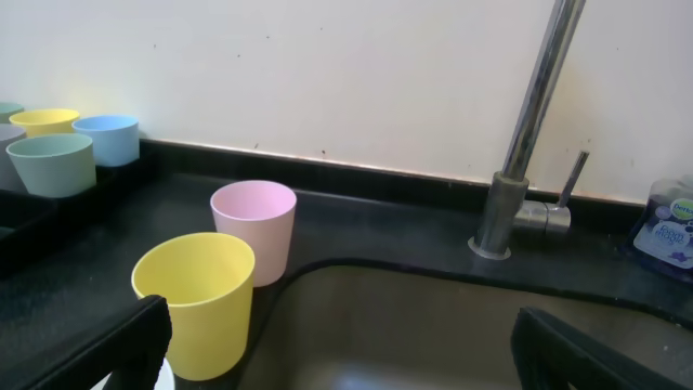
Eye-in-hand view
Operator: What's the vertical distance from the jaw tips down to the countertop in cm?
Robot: 16.8
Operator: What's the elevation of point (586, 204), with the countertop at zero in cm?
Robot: 3.6
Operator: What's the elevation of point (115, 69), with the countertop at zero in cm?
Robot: 14.4
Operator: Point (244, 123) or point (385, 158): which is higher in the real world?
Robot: point (244, 123)
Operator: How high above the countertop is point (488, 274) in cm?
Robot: 0.0
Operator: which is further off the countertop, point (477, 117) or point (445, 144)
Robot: point (477, 117)
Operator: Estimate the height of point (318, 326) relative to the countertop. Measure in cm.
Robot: 0.0
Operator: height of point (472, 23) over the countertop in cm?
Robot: 23.8
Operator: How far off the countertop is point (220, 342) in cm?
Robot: 4.0
